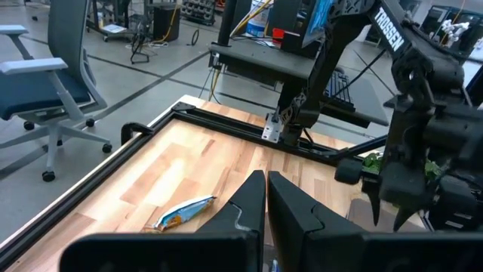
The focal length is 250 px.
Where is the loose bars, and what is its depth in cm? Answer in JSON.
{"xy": [185, 211], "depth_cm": 45.3}
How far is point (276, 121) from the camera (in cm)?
82.2
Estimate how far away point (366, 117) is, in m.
0.94
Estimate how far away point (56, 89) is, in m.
1.28
